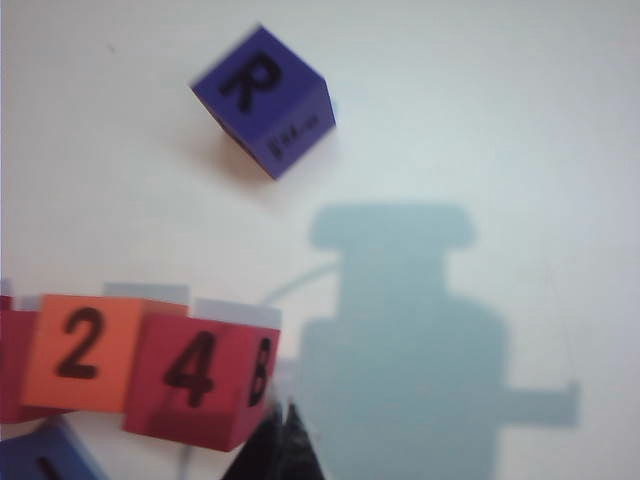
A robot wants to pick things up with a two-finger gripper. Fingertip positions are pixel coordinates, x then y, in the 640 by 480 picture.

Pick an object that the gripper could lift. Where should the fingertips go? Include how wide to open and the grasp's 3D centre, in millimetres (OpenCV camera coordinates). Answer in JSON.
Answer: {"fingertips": [[216, 152], [328, 77]], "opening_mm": 77, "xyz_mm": [-30, -70, 258]}

